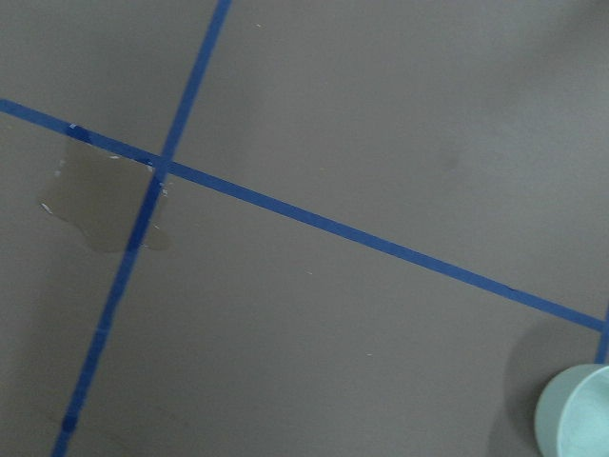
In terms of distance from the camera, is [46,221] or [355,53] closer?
[46,221]

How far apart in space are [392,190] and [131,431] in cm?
28.0

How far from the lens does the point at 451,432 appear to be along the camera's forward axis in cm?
36.4

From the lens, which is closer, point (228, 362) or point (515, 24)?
point (228, 362)

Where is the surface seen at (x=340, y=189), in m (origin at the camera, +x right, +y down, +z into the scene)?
(0.030, -0.034, 0.365)

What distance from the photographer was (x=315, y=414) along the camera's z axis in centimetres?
35.3

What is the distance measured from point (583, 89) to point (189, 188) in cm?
35.7

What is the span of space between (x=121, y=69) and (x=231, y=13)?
0.329 feet

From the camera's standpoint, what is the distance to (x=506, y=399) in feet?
1.217

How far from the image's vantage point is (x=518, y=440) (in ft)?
1.213

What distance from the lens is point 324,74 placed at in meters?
0.369

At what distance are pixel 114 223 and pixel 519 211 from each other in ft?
1.101

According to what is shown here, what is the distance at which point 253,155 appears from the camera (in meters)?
0.359

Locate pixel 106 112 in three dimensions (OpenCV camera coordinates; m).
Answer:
(-0.156, -0.093, 0.348)

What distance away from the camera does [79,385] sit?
1.100ft

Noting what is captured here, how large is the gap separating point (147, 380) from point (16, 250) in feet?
0.461

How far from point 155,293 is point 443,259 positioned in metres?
0.237

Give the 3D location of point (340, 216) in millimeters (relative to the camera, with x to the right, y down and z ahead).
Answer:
(29, -11, 364)

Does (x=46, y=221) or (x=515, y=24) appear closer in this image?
(x=46, y=221)

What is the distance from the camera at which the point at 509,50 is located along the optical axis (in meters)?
0.389

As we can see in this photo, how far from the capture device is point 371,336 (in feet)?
1.188
